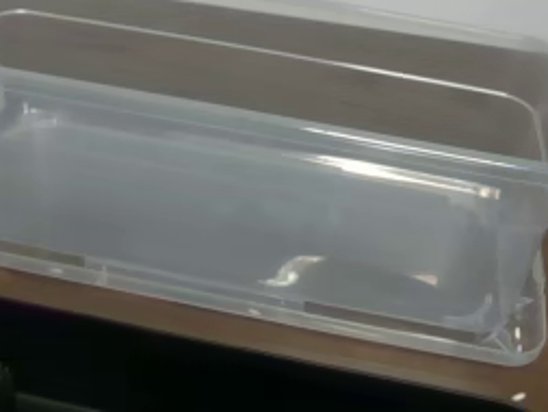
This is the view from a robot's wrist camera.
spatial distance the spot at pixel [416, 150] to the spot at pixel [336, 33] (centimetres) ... 14
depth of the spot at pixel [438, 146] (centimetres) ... 26
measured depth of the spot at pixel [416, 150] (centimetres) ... 26
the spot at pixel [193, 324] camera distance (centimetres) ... 33
